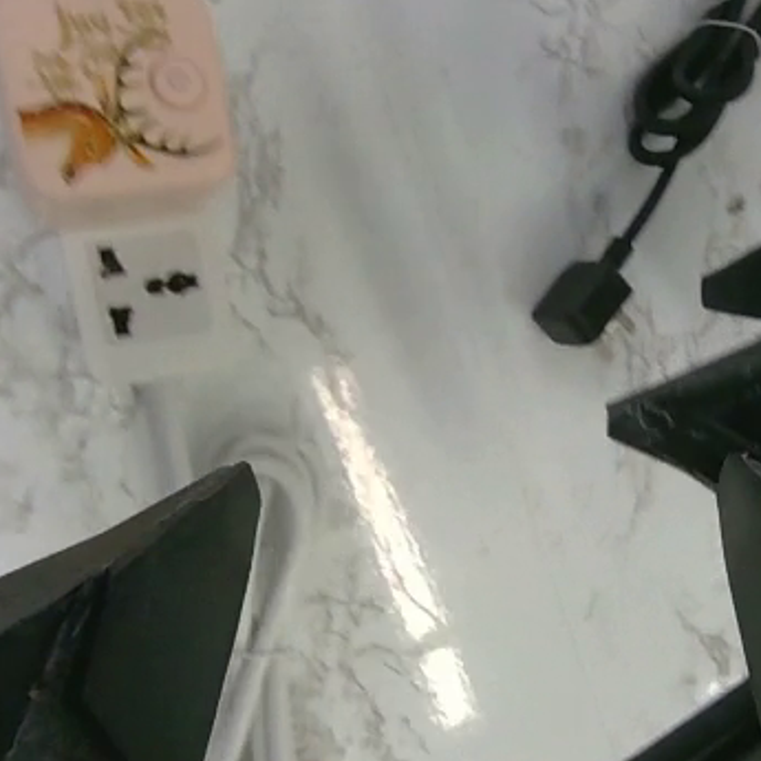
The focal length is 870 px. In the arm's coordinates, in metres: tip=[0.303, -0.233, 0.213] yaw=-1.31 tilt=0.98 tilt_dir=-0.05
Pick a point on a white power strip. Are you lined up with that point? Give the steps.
White power strip: at (144, 281)
Spot straight below the gripper: (271, 444)
Offset right in the picture ~ -0.048 m
Offset up in the picture ~ 0.056 m
Picture right, in the arm's axes = (cos(yaw), sin(yaw)) = (cos(-1.31), sin(-1.31)) = (0.258, -0.966)
Picture up, in the arm's axes = (-sin(yaw), cos(yaw)) = (0.966, 0.258)
Move = offset right * picture right + offset up * picture up = -0.048 * (0.258, -0.966) + 0.056 * (0.966, 0.258) = (0.042, 0.061) m
Target = tip + move = (0.303, -0.233) + (0.042, 0.061) = (0.345, -0.172) m
Length of the move = sqrt(0.042**2 + 0.061**2) = 0.074 m
Lined up (within 0.02 m)? 0.074 >= 0.02, so no
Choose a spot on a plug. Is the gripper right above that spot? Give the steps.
Plug: at (592, 292)
Spot straight below the gripper: (271, 444)
Offset right in the picture ~ 0.123 m
Offset up in the picture ~ 0.061 m
Picture right, in the arm's axes = (cos(yaw), sin(yaw)) = (cos(-1.31), sin(-1.31)) = (0.258, -0.966)
Picture up, in the arm's axes = (-sin(yaw), cos(yaw)) = (0.966, 0.258)
Move = offset right * picture right + offset up * picture up = 0.123 * (0.258, -0.966) + 0.061 * (0.966, 0.258) = (0.091, -0.103) m
Target = tip + move = (0.303, -0.233) + (0.091, -0.103) = (0.394, -0.336) m
Length of the move = sqrt(0.091**2 + (-0.103)**2) = 0.137 m
Lined up (within 0.02 m)? 0.137 >= 0.02, so no
